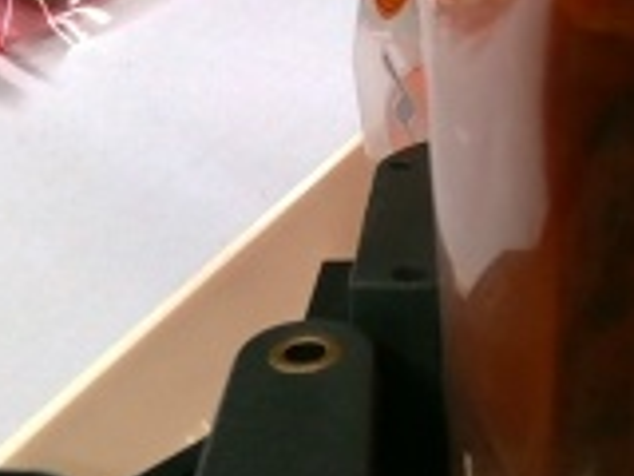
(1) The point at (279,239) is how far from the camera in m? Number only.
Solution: 0.192
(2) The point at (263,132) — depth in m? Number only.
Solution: 0.281
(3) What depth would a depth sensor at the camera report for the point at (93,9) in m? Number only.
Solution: 0.330
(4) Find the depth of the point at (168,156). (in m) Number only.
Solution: 0.282
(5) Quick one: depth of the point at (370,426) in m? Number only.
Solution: 0.069
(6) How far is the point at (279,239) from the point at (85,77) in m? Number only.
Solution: 0.153
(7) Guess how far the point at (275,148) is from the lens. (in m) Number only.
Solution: 0.276
